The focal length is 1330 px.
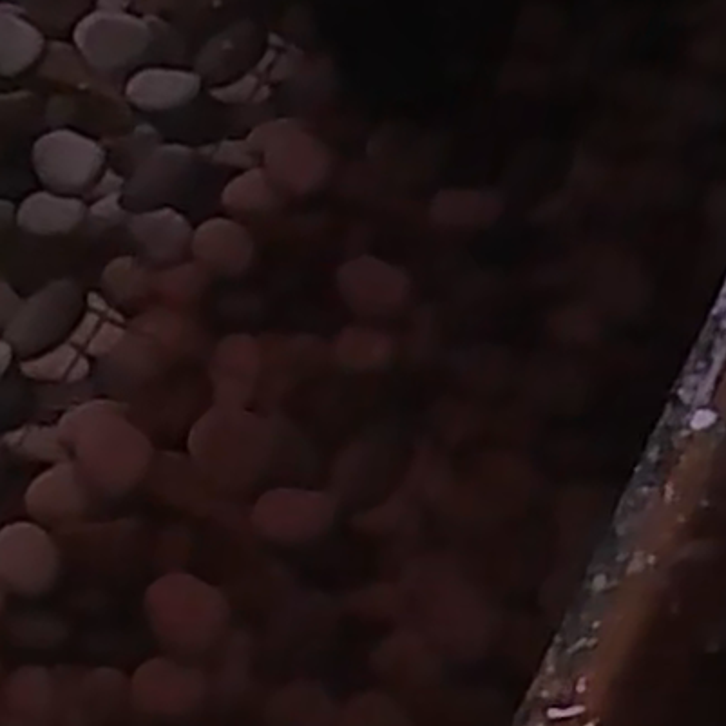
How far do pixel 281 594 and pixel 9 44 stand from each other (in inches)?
31.33

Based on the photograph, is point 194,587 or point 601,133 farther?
point 601,133

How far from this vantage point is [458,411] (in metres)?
1.388

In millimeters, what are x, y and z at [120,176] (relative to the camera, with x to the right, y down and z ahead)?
(-277, -214, 1571)

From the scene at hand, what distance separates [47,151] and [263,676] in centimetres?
69.4

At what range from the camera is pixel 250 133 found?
5.334 feet

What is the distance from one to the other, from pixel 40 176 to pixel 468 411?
1.922 ft

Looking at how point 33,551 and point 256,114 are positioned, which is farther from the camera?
point 256,114

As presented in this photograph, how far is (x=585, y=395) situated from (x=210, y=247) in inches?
17.62

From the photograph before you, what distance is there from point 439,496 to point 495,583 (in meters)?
0.110

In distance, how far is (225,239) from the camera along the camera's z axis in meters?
1.499

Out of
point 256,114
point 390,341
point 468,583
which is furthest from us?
point 256,114

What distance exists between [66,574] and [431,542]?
37.1 centimetres

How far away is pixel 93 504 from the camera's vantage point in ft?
4.588

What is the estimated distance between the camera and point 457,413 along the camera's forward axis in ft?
4.554

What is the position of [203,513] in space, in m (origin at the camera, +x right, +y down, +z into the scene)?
(-0.161, 0.154, 1.373)

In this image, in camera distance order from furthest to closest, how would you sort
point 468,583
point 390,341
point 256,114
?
point 256,114 > point 390,341 > point 468,583

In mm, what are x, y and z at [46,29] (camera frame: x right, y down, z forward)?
(-388, -410, 1698)

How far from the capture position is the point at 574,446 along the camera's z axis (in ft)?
4.428

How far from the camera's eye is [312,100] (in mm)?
1634

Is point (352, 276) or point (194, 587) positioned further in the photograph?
point (352, 276)

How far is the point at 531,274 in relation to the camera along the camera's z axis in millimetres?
1453

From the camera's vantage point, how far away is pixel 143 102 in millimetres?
1664
